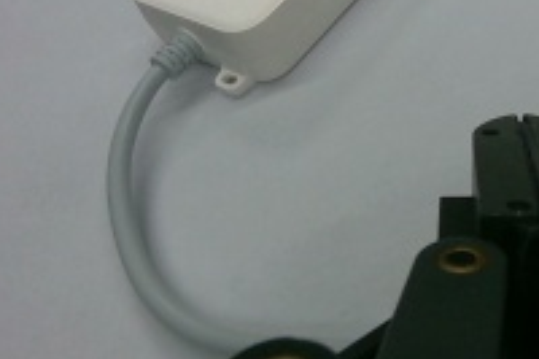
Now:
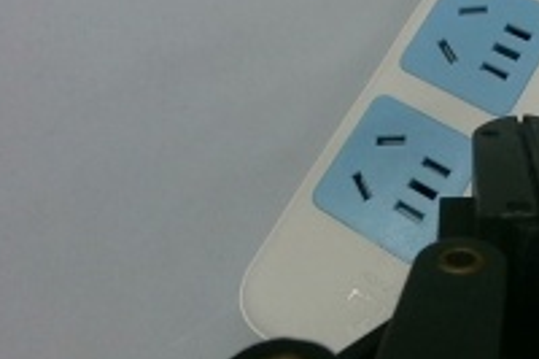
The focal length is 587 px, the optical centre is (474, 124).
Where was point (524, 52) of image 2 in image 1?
out of view
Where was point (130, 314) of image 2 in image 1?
[58, 56]
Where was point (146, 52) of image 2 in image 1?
out of view
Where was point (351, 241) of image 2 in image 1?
out of view
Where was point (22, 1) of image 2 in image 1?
out of view
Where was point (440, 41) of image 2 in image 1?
out of view
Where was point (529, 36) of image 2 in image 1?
out of view
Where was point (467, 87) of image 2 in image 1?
out of view
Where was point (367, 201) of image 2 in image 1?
out of view
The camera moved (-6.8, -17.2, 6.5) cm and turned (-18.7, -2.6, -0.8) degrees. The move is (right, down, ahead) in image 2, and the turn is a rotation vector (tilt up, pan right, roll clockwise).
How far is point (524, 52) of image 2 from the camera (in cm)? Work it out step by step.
Match in image 1: out of view, so can't triangulate
Depth ≈ 15.3 cm
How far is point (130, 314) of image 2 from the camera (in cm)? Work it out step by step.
Match in image 1: (58, 56)
Lens distortion: small
With the camera's turn undone = (58, 56) rotated by (18.7, 2.6, 0.8) degrees = (61, -154)
Disparity in y = -154 - 314 = -468 px
Pixels from centre = -154 - 124 = -278 px
Depth = (focal length · move down - pixels from centre · move ahead) / disparity = (587 · (-17.2) - (-278) · 6.5) / (-468) = (-10096.4 - (-1807)) / (-468) = -8289.4 / (-468) = 17.7 cm
